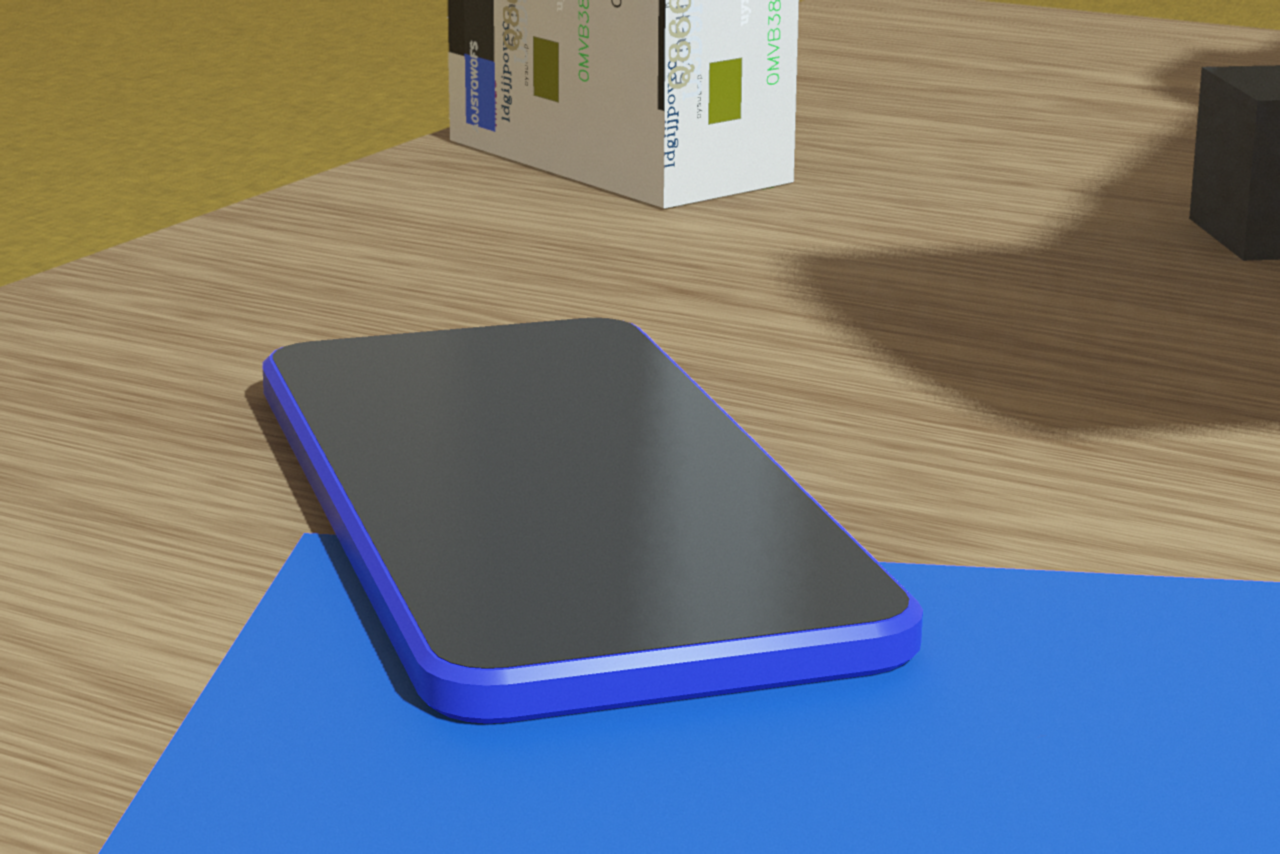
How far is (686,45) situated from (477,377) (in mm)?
165

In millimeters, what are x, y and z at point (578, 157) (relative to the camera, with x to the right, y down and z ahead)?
(-15, -67, 631)

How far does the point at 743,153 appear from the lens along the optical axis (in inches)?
24.43

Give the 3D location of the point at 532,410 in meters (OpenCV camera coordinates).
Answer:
(-0.019, -0.003, 0.445)

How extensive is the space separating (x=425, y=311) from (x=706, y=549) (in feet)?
0.531

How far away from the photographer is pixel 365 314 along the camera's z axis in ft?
1.735

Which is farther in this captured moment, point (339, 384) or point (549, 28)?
point (549, 28)

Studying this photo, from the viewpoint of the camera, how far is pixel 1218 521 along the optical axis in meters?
0.422

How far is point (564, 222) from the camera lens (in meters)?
0.599

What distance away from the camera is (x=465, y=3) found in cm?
65.5

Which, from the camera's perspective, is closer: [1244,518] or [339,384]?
[1244,518]

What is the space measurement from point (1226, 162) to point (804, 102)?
6.78 inches

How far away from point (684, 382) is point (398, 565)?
0.097m

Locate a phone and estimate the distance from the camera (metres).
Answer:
[574, 523], 0.395 metres

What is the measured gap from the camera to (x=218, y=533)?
0.414 metres

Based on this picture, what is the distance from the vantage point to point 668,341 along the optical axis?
0.513 metres

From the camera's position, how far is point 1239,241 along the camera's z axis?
0.573 metres

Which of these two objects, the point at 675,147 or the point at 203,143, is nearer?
the point at 675,147
